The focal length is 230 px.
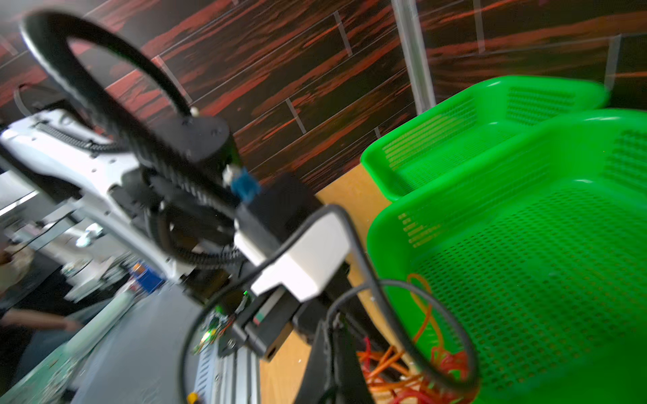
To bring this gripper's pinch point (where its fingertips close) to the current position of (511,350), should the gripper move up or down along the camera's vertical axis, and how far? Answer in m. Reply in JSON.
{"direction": "down", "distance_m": 0.108}

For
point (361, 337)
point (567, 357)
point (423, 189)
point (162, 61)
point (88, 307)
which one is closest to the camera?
point (361, 337)

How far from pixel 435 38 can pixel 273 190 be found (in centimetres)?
77.2

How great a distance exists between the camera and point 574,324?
247 millimetres

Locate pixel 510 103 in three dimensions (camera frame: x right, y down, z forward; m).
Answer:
(0.417, -0.206, 0.515)

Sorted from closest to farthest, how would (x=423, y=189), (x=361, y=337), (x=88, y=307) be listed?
(x=361, y=337)
(x=423, y=189)
(x=88, y=307)

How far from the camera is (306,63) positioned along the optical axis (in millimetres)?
661

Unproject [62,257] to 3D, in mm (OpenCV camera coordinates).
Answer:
(-1220, 246, 1039)

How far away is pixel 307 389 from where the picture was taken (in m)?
0.06

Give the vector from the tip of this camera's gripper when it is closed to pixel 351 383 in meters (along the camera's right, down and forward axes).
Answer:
(0.006, -0.002, -0.032)

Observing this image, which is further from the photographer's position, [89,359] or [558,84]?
[89,359]

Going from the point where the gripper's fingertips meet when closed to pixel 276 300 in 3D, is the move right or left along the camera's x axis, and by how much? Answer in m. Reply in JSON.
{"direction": "left", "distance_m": 0.033}

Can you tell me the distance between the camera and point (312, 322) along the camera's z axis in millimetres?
140

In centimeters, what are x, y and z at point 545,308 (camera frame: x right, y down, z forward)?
(25.7, 12.0, 26.6)

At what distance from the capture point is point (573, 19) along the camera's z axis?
372 millimetres

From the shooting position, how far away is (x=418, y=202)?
14.08 inches

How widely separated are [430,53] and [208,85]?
2.149ft

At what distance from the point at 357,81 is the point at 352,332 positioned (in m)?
0.73

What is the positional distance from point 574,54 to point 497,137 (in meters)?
0.17

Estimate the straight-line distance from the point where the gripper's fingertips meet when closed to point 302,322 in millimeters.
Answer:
50

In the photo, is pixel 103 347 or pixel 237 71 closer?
pixel 237 71

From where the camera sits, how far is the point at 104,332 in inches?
27.56

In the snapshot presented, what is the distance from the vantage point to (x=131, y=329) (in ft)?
2.17

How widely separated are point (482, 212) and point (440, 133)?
0.901 feet

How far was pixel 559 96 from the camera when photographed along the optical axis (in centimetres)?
41.3

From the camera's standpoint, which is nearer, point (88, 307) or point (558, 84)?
point (558, 84)

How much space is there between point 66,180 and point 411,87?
34.66 inches
